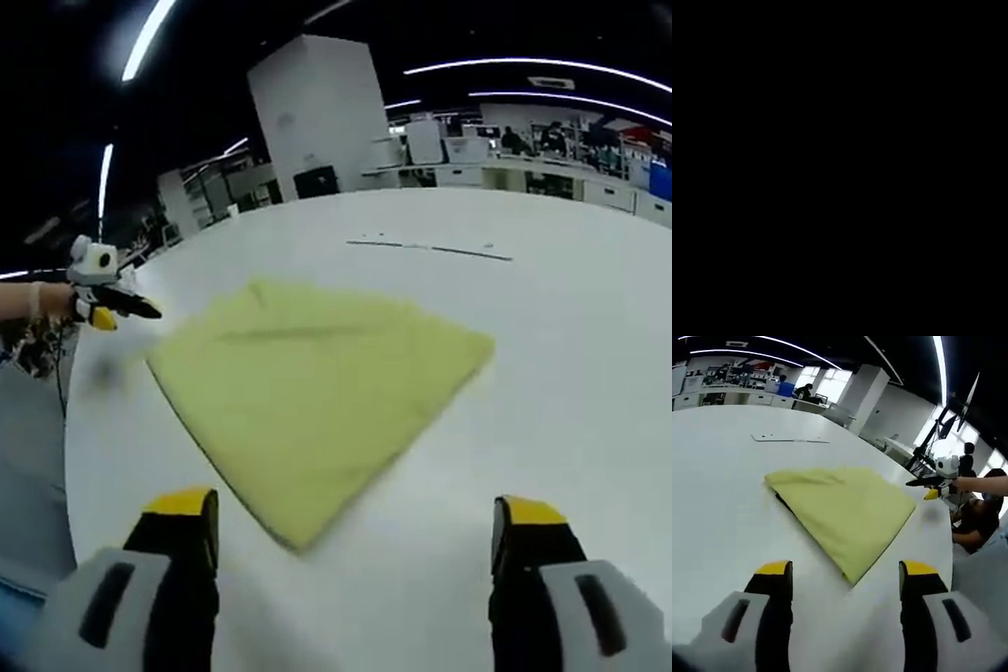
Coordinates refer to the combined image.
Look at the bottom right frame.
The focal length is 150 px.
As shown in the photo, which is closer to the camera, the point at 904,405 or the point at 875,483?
the point at 875,483

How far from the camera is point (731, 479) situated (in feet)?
0.626

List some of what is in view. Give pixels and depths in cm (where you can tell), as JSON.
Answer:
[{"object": "flat white strip", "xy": [789, 439], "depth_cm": 39.8}, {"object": "thin dark strip", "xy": [781, 503], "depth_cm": 20.8}, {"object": "yellow-green garment", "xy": [847, 512], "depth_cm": 25.4}, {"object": "white table", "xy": [690, 489]}]

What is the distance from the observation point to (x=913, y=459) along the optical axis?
96.2 centimetres

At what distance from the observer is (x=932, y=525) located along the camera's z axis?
0.370 meters

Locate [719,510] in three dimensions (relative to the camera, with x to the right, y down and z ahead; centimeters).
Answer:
(-15.8, 1.0, 14.5)

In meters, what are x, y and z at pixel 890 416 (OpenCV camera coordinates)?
(1.628, -2.881, 4.027)

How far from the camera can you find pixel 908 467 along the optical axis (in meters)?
1.023

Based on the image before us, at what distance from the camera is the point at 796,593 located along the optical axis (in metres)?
0.124

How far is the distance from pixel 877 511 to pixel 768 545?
0.723 ft

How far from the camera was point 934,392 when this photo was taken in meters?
2.656

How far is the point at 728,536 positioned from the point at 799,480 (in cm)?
15.8

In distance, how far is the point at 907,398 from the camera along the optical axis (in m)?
3.526

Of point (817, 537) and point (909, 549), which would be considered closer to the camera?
point (817, 537)

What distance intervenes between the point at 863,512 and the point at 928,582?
8.11 inches

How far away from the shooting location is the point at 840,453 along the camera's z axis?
482mm

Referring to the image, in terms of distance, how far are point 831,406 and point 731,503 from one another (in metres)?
2.974

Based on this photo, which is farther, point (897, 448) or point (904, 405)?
point (904, 405)
